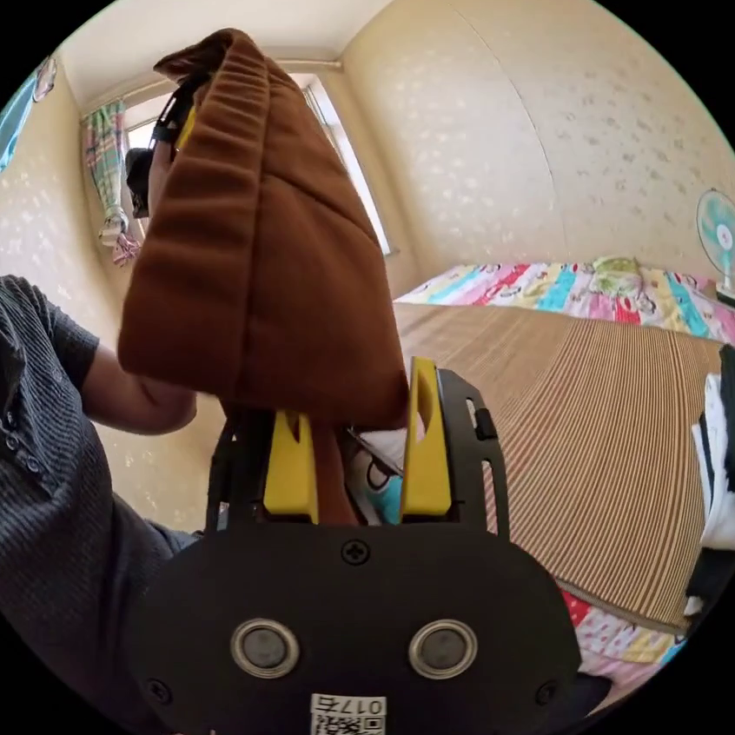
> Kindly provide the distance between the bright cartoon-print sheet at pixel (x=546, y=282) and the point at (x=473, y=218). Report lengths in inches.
approximately 35.7 in
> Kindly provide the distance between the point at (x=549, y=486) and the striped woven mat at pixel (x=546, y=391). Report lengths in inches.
approximately 11.5 in
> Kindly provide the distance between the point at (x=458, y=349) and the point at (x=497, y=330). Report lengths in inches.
approximately 7.9 in
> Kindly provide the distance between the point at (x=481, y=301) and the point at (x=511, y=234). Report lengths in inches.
approximately 31.9 in
